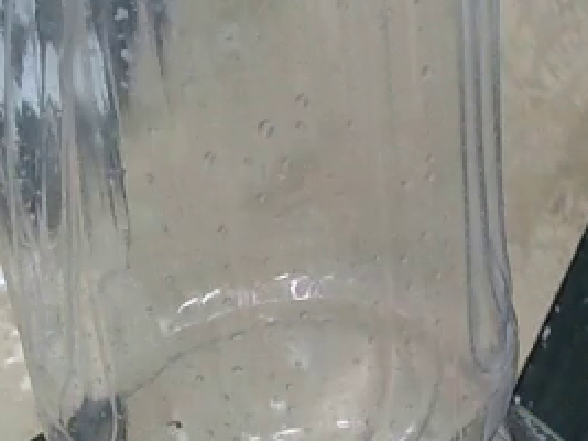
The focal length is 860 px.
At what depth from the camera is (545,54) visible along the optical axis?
52.3cm

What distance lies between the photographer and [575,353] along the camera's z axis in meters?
0.460

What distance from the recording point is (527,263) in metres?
0.473

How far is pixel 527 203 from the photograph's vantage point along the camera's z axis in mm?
486

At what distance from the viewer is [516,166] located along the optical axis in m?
0.492

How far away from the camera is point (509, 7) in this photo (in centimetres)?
52.6

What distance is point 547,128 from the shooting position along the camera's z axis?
0.506 m
